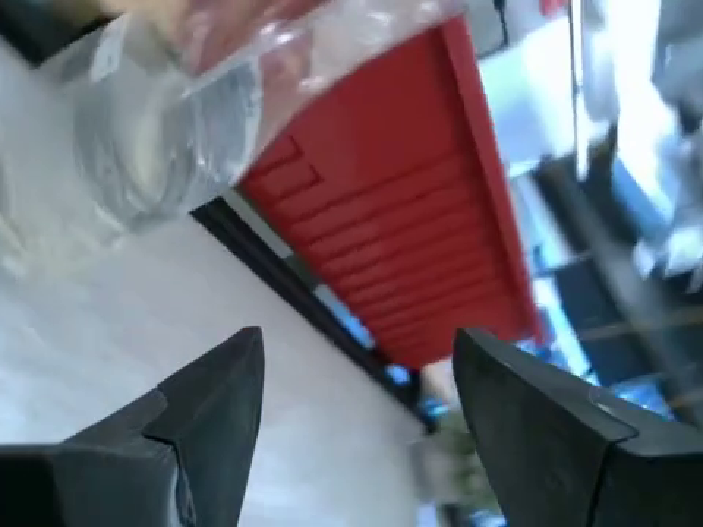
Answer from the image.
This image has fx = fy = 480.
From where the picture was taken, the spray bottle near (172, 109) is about 6.3 in away.
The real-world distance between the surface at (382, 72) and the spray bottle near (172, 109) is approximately 7.7 in.
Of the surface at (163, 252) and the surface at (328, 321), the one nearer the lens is the surface at (163, 252).
